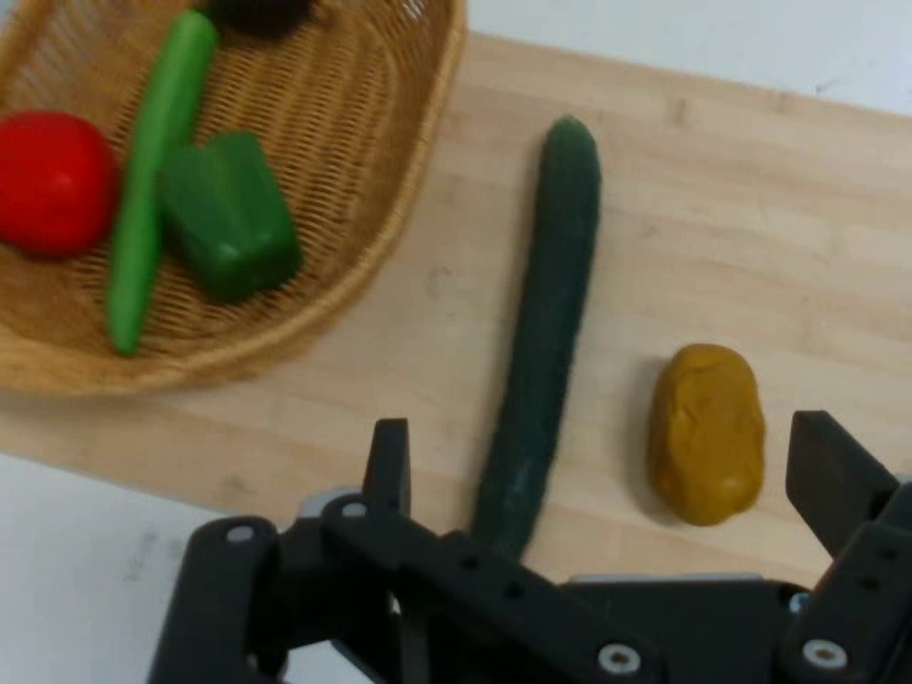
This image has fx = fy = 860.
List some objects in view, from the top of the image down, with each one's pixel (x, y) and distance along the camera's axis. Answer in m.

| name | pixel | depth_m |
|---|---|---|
| wicker basket | [345, 109] | 0.561 |
| long green vegetable | [166, 120] | 0.524 |
| red tomato | [59, 184] | 0.465 |
| green bell pepper | [225, 211] | 0.456 |
| wooden board | [770, 225] | 0.526 |
| yellow brown potato | [707, 435] | 0.416 |
| dark green cucumber | [513, 480] | 0.423 |

